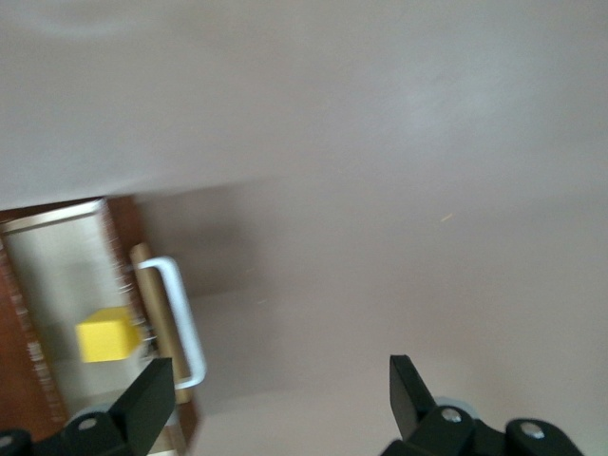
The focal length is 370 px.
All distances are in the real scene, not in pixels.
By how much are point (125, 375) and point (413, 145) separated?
51.1 centimetres

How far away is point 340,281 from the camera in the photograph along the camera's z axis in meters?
0.58

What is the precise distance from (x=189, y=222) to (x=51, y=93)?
0.28 meters

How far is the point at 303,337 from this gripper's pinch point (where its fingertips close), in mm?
450

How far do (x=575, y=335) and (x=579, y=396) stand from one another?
0.11 metres

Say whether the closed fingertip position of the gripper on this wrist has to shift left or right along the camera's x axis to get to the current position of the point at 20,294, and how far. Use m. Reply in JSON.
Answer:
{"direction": "left", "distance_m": 0.296}

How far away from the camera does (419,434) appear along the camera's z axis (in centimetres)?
9.6

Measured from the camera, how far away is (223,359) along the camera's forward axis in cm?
60.9

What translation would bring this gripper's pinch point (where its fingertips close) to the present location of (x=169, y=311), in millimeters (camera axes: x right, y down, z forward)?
(-158, 41, 289)

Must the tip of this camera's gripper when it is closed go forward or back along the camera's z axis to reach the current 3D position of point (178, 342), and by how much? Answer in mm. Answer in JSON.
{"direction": "forward", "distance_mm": 293}

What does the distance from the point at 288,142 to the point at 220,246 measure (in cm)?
19.2

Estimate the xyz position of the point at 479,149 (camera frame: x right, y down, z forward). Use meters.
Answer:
(0.255, -0.118, 0.540)

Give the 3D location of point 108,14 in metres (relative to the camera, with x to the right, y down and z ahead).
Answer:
(-0.284, -0.308, 0.522)

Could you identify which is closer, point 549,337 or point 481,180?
point 481,180

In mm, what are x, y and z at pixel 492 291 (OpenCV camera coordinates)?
(293, 97, 576)

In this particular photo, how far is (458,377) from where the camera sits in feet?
1.98

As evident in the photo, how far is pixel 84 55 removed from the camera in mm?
533

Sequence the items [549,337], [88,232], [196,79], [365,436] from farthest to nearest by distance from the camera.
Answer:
[365,436], [549,337], [196,79], [88,232]

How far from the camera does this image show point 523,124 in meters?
0.53

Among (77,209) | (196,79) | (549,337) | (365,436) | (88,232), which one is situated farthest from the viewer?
(365,436)

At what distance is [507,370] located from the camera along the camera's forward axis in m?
0.60

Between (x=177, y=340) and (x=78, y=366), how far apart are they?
148 mm

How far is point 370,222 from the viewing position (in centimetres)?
56.3

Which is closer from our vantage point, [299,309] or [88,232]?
[88,232]

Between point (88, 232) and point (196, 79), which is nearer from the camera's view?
point (88, 232)

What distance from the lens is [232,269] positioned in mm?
582

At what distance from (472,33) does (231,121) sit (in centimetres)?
36.5
